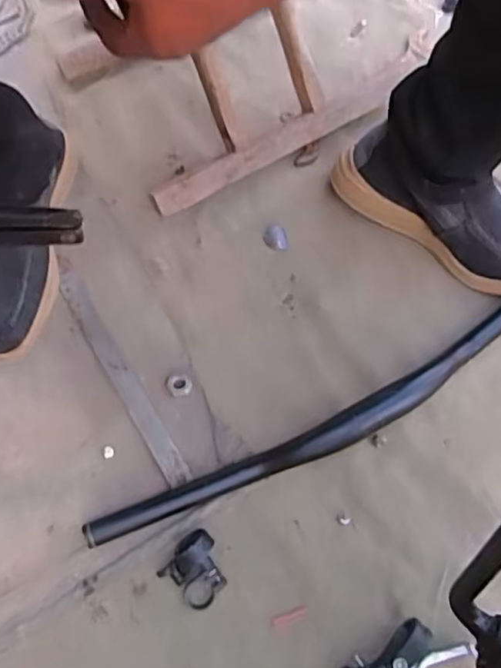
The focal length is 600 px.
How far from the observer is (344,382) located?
571 mm

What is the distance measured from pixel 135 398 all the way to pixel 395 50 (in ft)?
1.780

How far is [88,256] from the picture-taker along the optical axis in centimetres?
61.9

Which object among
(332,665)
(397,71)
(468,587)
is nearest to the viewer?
(468,587)

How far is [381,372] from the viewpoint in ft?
1.886

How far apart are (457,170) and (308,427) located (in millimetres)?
266

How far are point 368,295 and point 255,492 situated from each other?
231 mm

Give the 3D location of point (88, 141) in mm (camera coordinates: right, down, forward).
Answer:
(-184, -220, 688)

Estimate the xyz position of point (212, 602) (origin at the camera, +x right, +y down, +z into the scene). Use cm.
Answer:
(-3.1, 22.2, 48.8)

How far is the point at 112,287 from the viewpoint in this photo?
0.609 m

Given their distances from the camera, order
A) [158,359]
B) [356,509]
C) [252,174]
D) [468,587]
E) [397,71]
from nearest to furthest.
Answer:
[468,587] → [356,509] → [158,359] → [252,174] → [397,71]

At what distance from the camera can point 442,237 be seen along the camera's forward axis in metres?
0.602

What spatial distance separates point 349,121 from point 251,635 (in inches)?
21.42

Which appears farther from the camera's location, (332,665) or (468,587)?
(332,665)

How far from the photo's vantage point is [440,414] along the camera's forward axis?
1.859 feet

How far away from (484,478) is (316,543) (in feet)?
0.548

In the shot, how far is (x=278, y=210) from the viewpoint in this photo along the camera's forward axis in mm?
658

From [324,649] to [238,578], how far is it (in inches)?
3.52

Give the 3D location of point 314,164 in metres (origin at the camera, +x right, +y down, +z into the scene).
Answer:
(0.072, -0.192, 0.677)

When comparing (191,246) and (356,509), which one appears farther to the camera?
(191,246)

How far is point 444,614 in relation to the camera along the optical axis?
19.07 inches

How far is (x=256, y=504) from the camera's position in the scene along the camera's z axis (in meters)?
0.526

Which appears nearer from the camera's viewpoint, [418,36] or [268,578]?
[268,578]
